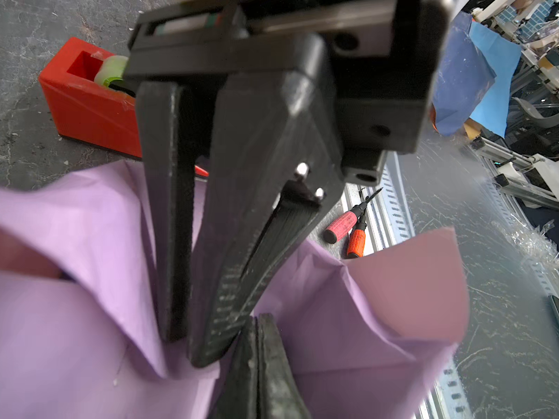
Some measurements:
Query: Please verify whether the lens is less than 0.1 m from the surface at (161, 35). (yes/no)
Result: Yes
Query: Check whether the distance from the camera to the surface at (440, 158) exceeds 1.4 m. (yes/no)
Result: No
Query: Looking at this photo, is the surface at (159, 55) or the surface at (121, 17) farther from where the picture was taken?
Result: The surface at (121, 17)
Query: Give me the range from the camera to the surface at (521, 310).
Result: 0.445 m
